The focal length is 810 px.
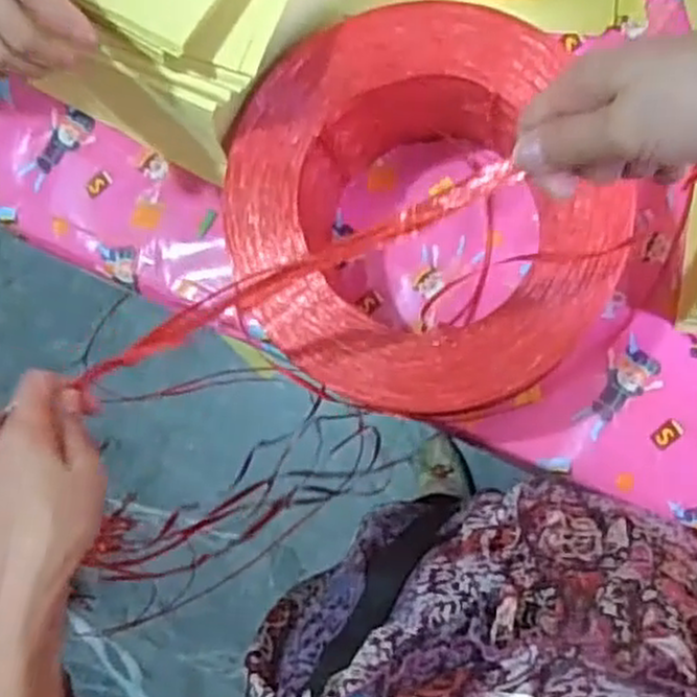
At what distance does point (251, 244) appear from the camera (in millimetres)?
546

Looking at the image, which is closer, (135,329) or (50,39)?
(50,39)

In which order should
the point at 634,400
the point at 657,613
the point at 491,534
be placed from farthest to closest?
the point at 634,400
the point at 491,534
the point at 657,613

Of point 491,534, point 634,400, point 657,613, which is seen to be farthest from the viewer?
point 634,400

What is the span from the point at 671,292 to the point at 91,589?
1.197m

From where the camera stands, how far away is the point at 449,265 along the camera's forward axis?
0.639 m

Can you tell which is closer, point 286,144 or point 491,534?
point 491,534

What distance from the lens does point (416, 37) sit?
54.3 cm

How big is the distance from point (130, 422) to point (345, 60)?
1.044 m

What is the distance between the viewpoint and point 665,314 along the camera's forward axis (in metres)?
0.601

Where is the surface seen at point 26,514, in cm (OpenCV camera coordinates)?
(-16.4, 8.5, 42.8)

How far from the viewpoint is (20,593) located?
1.344 feet

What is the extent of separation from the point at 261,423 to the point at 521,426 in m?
0.839

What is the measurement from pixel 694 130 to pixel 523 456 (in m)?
0.353

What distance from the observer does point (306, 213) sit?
548 millimetres

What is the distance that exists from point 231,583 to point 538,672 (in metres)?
1.171

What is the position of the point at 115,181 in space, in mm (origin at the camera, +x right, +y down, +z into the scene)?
(-190, -137, 690)

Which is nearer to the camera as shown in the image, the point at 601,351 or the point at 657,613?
the point at 657,613

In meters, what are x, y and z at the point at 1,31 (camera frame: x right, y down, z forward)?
(-0.194, -0.178, 0.478)

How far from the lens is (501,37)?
541mm

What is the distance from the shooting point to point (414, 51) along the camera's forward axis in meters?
0.542

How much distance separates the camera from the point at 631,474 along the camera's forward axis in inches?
23.45

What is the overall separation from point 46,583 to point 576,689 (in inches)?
10.44
